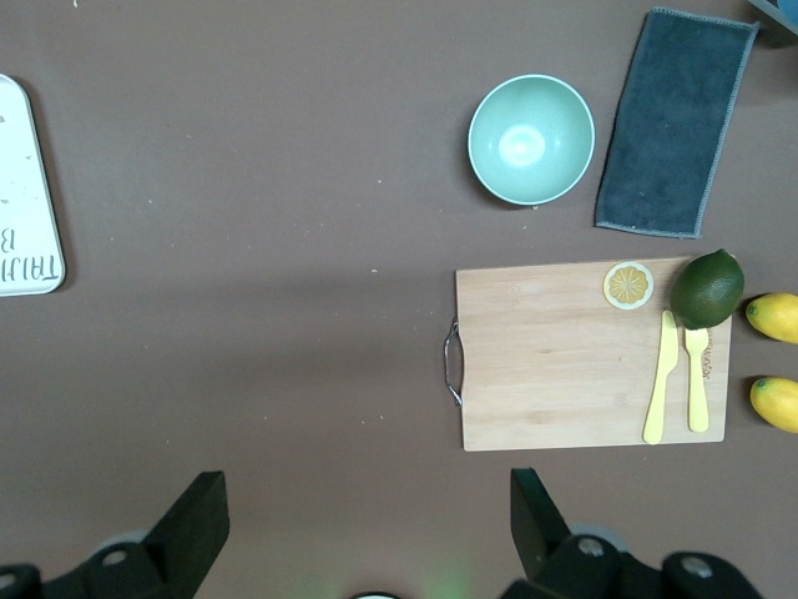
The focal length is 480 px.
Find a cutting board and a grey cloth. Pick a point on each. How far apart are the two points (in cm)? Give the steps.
Cutting board: pixel (561, 362), depth ≈ 60.1 cm
Grey cloth: pixel (691, 56), depth ≈ 53.0 cm
Difference in the image plane ≈ 36.9 cm
Depth difference = 60.1 − 53.0 = 7.1 cm
Total distance = √(difference in the image plane² + depth difference²) = √(36.9² + 7.1²) = 37.6 cm
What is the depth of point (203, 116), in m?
0.572
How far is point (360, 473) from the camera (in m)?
0.650
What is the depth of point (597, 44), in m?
0.538
